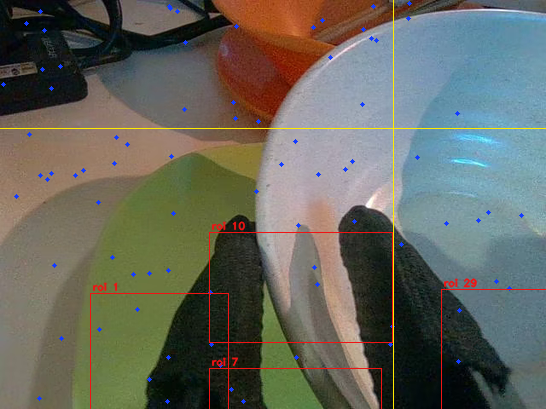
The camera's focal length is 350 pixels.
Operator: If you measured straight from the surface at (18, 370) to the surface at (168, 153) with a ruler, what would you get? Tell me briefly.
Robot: Approximately 12.4 centimeters.
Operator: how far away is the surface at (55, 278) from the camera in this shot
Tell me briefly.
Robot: Depth: 14.8 centimeters.
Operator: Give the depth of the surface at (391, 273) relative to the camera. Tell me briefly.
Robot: Depth: 7.1 centimeters.
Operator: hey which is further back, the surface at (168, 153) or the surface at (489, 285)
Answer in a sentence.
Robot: The farther one is the surface at (168, 153).
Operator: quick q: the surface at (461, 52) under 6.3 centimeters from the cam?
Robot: Nope.
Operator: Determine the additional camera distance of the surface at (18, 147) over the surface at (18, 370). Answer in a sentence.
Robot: The gap is 7.6 centimeters.
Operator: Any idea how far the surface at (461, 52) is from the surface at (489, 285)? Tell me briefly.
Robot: approx 9.1 centimeters
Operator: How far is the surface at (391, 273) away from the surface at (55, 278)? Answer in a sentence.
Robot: I'd say 14.2 centimeters.
